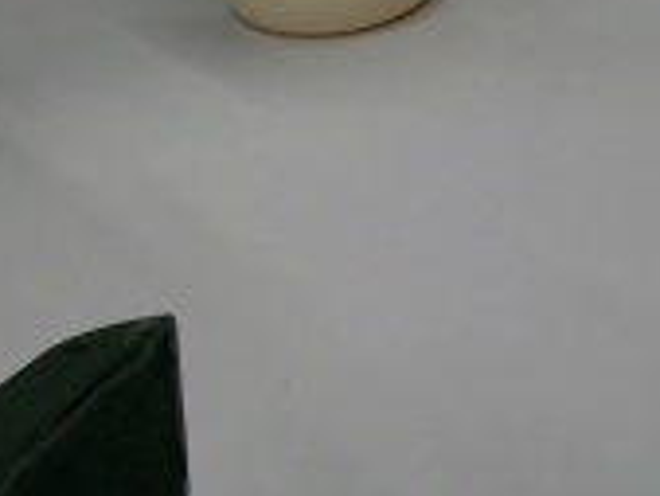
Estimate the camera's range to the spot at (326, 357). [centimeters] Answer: 23.1 centimeters
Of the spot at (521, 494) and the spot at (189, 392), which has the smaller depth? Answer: the spot at (521, 494)
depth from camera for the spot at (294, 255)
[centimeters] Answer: 26.7 centimeters
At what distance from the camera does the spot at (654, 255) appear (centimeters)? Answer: 23.6 centimeters
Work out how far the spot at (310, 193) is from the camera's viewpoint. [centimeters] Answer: 29.2 centimeters
